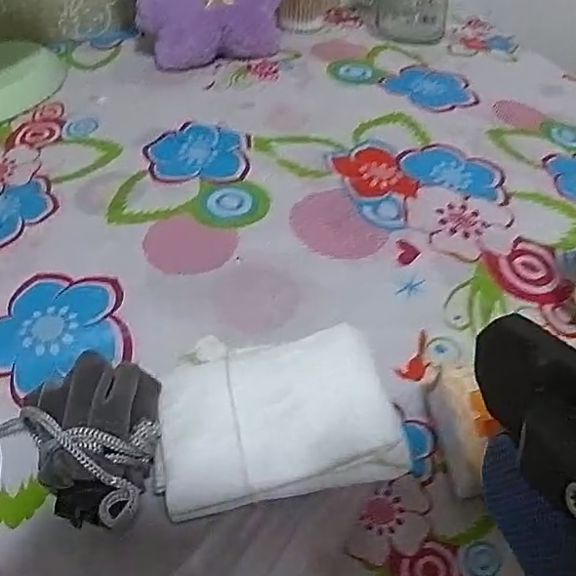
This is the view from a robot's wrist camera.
How far should the jaws open to grab the white cloth at (266,422) in mm? -> 83 mm
